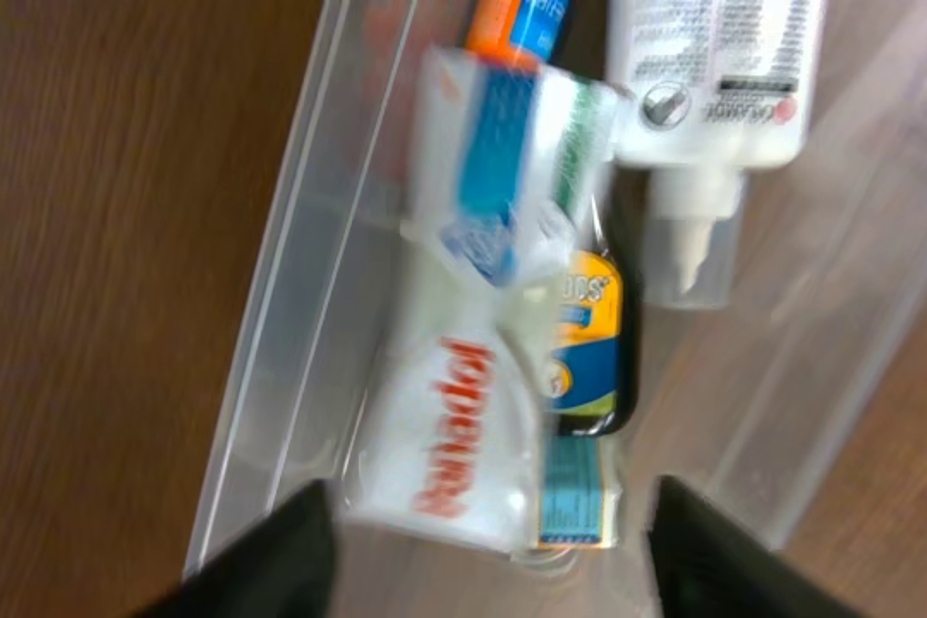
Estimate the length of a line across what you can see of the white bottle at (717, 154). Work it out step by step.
True size ≈ 5.5 cm
Edge pixels: (617, 154), (795, 154)
Apparent size = 795 - 617 = 178 px
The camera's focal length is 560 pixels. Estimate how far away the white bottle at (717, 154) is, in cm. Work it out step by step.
Distance from the camera = focal length × true size / apparent size = 560 × 5.5 / 178 = 17.3 cm
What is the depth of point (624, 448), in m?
0.23
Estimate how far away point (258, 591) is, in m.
0.07
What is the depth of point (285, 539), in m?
0.07
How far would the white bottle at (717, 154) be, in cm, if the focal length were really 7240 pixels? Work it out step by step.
Distance from the camera = focal length × true size / apparent size = 7240 × 5.5 / 178 = 223.7 cm
